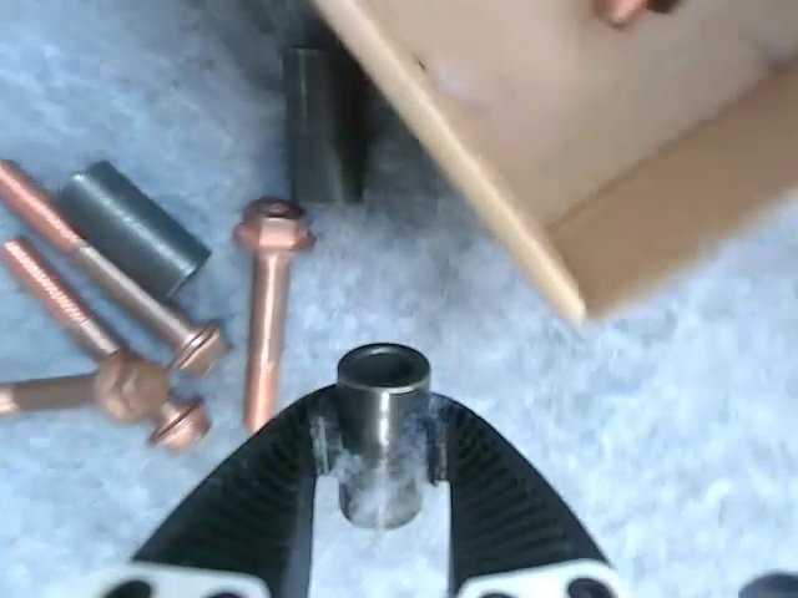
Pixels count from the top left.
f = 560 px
wondering how long the black sleeve at pixel (383, 422) is 38 millimeters.
In the real world, how wide is the black sleeve at pixel (383, 422)? 27 millimeters.
